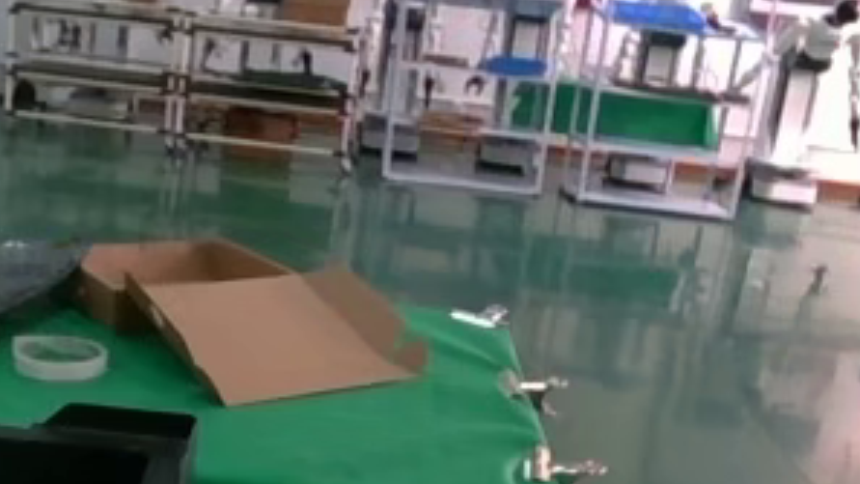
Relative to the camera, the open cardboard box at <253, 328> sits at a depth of 117.9 centimetres.
